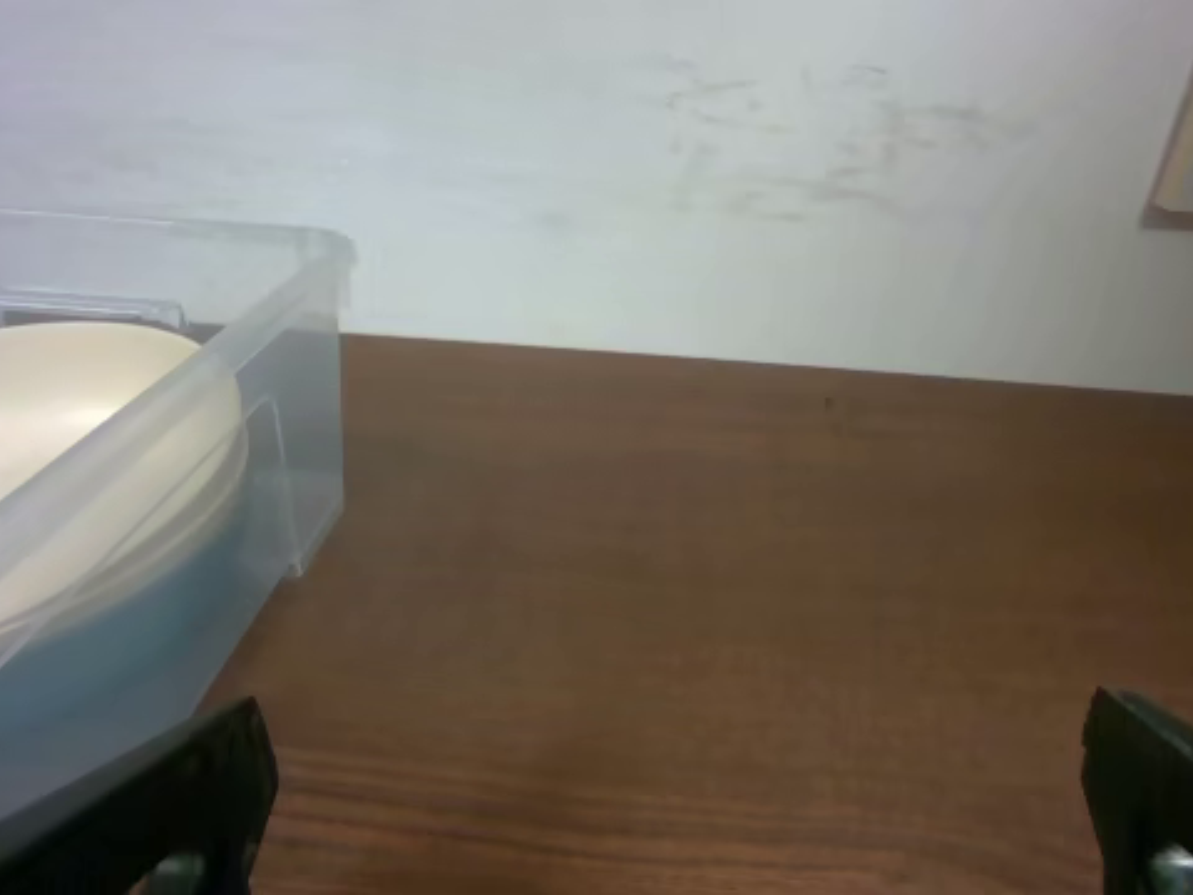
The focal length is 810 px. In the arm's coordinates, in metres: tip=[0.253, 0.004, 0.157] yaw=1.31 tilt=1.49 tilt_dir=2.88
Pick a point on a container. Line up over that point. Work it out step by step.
Container: pixel (83, 674)
Where the gripper would land: below the picture
Gap right in the picture ≈ -0.164 m
Gap up in the picture ≈ 0.107 m
Picture right, in the arm's axes = (cos(yaw), sin(yaw)) = (cos(1.31), sin(1.31)) = (0.258, 0.966)
Picture up, in the arm's axes = (-sin(yaw), cos(yaw)) = (-0.966, 0.258)
Move = gap right × picture right + gap up × picture up = -0.164 × (0.258, 0.966) + 0.107 × (-0.966, 0.258) = (-0.146, -0.131) m
Goal = tip + move = (0.253, 0.004) + (-0.146, -0.131) = (0.107, -0.127) m
Distance to move = √((-0.146)² + (-0.131)²) = 0.196 m
Lined up already (within 0.02 m)? 0.196 ≥ 0.02, so no
